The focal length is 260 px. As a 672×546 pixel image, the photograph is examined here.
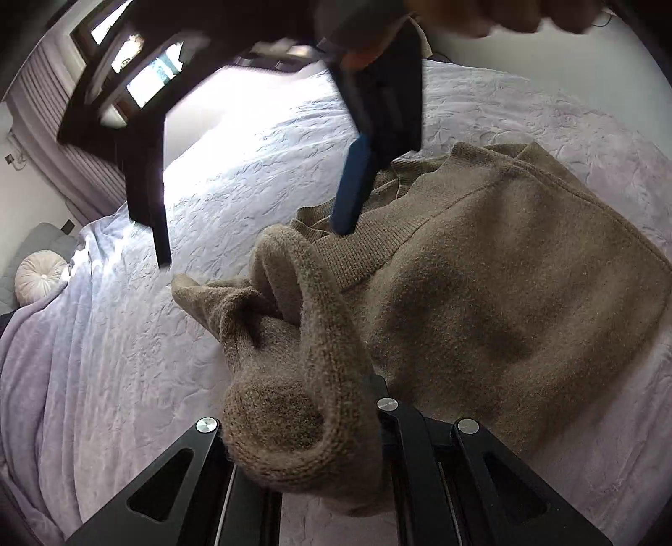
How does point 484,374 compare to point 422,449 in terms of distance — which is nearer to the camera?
point 422,449

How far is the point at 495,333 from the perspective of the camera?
0.427ft

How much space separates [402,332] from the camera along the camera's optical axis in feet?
0.52

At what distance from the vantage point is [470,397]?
12.5cm

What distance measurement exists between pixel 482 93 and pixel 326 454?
64.0cm

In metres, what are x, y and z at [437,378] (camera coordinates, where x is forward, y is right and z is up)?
(0.135, 0.057, -0.055)

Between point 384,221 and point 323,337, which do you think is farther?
point 384,221

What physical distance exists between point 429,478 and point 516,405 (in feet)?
0.33

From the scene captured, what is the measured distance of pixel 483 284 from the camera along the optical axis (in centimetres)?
14.2

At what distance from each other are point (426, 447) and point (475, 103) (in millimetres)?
548

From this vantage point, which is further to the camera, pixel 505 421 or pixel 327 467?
pixel 505 421

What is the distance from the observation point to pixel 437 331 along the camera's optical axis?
0.14 m

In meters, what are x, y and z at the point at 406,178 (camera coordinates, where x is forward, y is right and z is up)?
(0.265, 0.074, 0.116)

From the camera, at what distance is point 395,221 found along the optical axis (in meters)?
0.21

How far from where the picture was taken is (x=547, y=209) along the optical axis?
0.461 feet

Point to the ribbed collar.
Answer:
(366,240)

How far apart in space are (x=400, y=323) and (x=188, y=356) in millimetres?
274

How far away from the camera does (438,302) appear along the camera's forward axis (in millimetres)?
152
